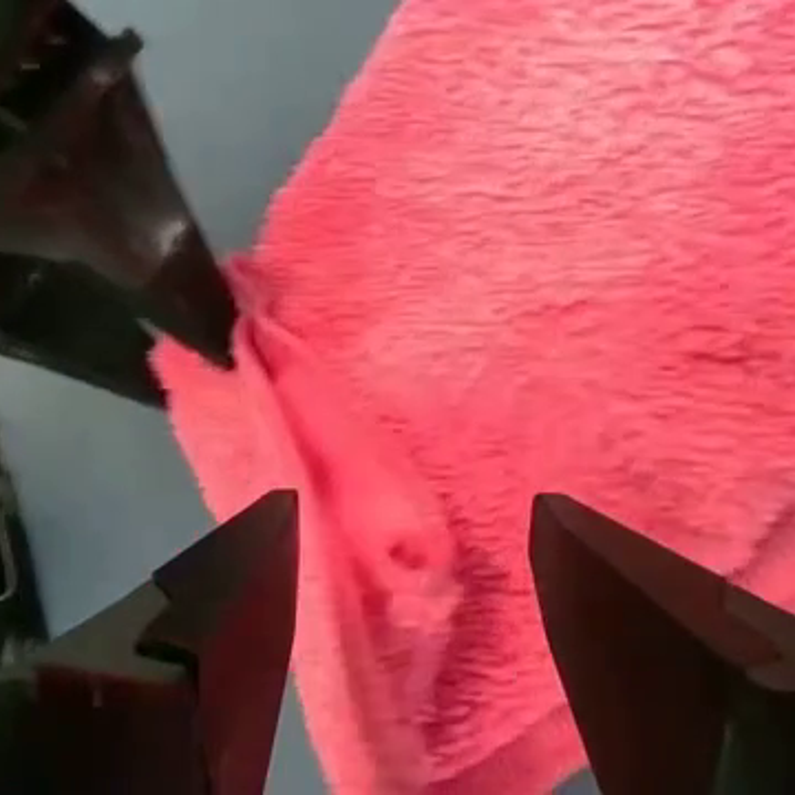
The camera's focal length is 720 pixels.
**Question:** how far forward along the tool axis is the towel at 630,263 relative to the finger tips
[A] 7.4 cm
[B] 3.7 cm
**Answer:** [B]

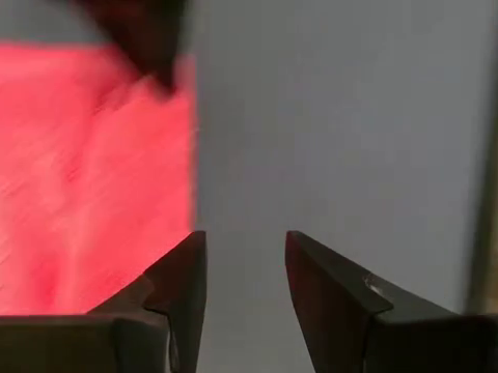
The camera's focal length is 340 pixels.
**Question:** how far forward along the tool axis is the towel at 35,177 relative to the finger tips
[A] 6.9 cm
[B] 3.3 cm
[C] 14.5 cm
**Answer:** [A]

